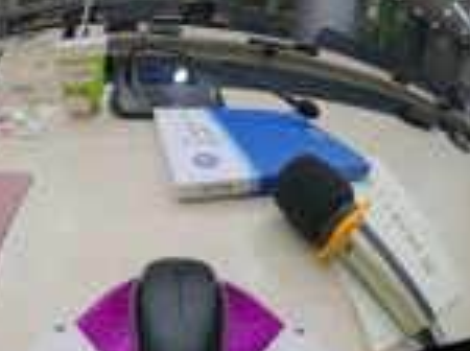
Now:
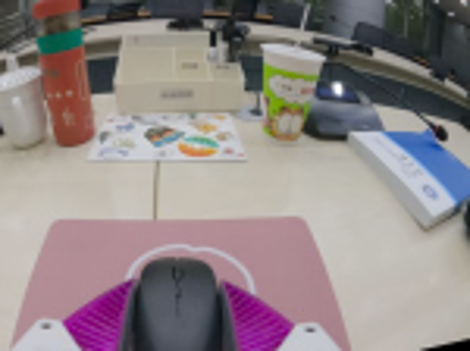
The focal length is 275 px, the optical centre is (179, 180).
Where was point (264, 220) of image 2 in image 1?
[4, 175]
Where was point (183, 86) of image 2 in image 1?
[26, 81]
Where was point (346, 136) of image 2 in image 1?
[152, 114]
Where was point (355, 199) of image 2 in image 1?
[102, 165]
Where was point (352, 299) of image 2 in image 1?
[17, 238]
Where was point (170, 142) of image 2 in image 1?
out of view
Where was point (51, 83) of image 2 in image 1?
out of view
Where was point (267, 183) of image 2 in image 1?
[33, 151]
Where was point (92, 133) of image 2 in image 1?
out of view
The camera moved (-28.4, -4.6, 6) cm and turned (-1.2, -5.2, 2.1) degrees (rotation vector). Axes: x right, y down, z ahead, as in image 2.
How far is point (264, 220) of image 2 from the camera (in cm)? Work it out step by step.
Same point in image 1: (4, 175)
Lens distortion: too large to triangulate
Depth ~ 26.3 cm
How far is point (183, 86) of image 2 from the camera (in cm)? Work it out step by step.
Same point in image 1: (26, 81)
Lens distortion: too large to triangulate
Depth ~ 43.6 cm
